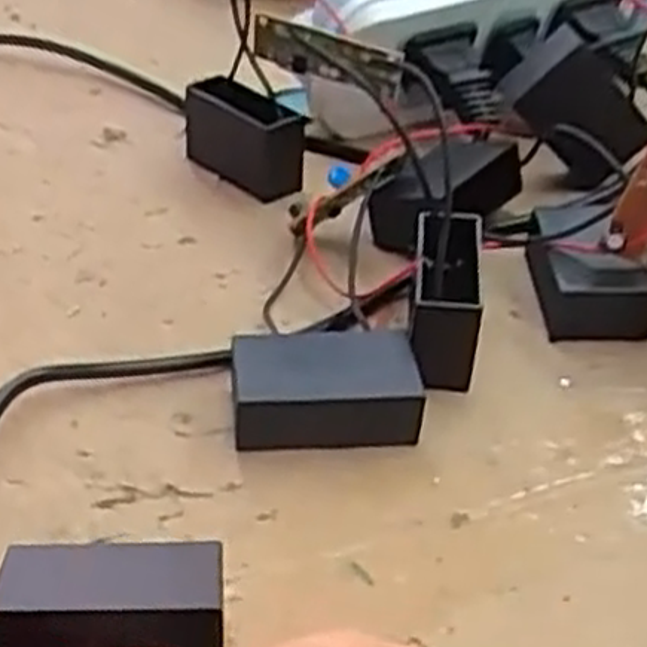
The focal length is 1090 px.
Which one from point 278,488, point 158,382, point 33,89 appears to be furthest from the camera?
point 33,89

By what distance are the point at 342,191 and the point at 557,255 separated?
0.231ft

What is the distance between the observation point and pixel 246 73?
402mm

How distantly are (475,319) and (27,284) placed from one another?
14.5 cm

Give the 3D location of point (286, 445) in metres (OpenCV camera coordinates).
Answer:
(-0.010, 0.032, 0.287)

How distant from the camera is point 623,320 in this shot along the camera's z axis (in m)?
0.332

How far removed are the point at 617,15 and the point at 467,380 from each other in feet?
0.686

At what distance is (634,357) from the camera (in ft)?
1.080

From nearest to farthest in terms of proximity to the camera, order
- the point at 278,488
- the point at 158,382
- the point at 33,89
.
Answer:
1. the point at 278,488
2. the point at 158,382
3. the point at 33,89

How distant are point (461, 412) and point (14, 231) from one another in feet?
0.558

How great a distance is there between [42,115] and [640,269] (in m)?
0.248

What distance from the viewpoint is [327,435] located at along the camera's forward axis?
287 millimetres

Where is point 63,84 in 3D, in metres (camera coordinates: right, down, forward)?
(-0.113, -0.103, 0.478)

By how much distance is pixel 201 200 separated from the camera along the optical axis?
40.0 centimetres

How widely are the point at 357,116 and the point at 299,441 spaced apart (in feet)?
0.531

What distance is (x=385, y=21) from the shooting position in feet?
1.349

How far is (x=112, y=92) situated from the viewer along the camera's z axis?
0.469 metres

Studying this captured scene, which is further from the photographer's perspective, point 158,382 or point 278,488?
point 158,382

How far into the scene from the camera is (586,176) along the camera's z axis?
0.423m

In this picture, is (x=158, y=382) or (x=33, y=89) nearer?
(x=158, y=382)

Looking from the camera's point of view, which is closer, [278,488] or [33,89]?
[278,488]

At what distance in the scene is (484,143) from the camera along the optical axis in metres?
0.395

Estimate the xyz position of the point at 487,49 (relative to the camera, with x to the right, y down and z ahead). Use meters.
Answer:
(0.057, -0.097, 0.423)
